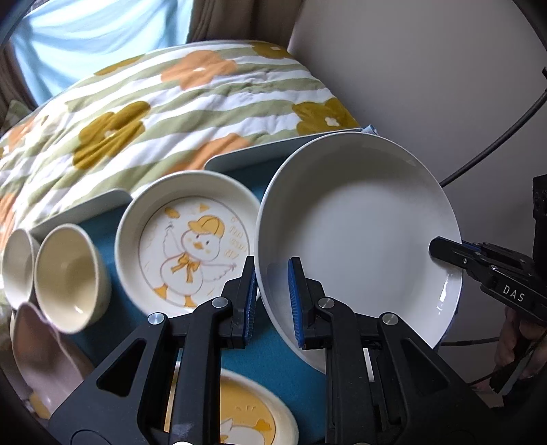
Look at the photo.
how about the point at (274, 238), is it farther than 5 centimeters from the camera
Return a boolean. true
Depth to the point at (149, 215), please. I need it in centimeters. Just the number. 21.9
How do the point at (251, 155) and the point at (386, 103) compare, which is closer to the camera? point at (251, 155)
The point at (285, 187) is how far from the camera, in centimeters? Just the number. 13.0
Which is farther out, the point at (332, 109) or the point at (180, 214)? point at (332, 109)
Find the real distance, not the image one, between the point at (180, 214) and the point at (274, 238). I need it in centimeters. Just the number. 15.4
